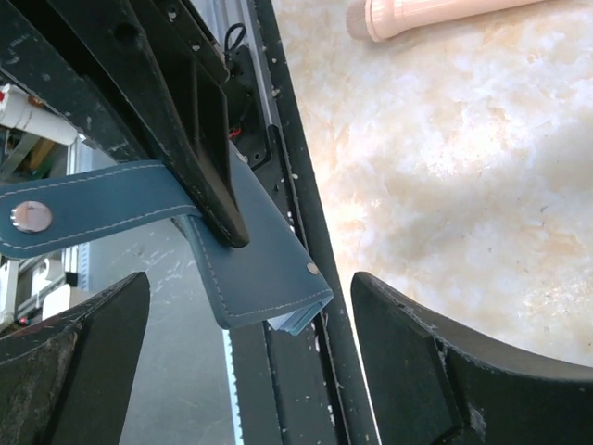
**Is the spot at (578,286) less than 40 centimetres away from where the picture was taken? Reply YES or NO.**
YES

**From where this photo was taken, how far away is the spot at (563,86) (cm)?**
31.8 centimetres

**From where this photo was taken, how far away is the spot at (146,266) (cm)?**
60.1 centimetres

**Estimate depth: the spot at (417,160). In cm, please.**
37.8 centimetres

